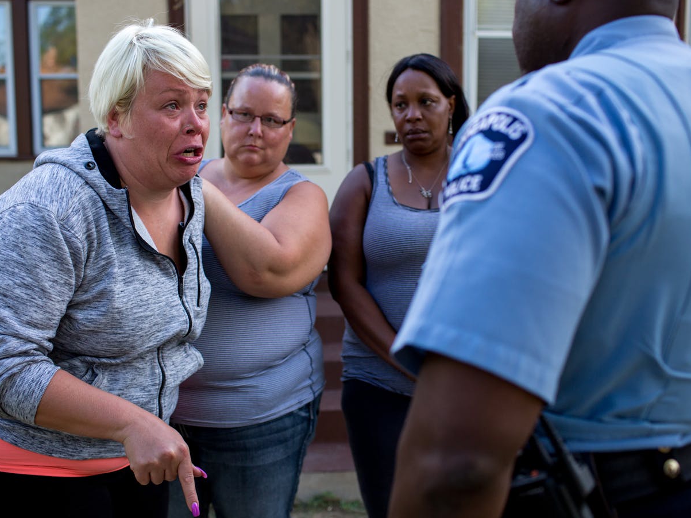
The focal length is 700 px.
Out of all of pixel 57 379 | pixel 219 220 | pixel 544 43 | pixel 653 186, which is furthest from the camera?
pixel 219 220

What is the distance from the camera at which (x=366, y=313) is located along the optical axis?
2370 mm

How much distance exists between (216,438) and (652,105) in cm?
168

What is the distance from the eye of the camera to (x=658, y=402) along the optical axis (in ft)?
3.36

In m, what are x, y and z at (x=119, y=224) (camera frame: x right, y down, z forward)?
(-0.55, -0.09, 1.72)

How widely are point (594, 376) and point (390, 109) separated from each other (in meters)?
1.83

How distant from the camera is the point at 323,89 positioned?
4.85 meters

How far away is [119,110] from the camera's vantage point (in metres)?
1.78

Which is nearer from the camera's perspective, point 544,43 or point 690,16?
point 544,43

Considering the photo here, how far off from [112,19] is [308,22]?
4.41 feet

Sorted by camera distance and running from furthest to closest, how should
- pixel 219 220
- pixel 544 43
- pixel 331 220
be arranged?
pixel 331 220 → pixel 219 220 → pixel 544 43

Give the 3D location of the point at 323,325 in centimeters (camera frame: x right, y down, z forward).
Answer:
(-14, 42, 439)

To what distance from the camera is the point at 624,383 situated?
1024 millimetres

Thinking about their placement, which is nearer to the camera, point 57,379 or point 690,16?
point 57,379

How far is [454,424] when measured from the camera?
870 mm

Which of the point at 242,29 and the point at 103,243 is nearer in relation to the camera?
the point at 103,243

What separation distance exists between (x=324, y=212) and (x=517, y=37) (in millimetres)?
1167

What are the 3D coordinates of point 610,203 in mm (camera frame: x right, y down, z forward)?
(338, -72, 906)

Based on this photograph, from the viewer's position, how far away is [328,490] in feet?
12.4

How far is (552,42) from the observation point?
1156 millimetres

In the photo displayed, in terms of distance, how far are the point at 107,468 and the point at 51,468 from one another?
143 millimetres

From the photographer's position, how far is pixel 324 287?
4859 mm

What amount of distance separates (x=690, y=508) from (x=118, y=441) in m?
1.21
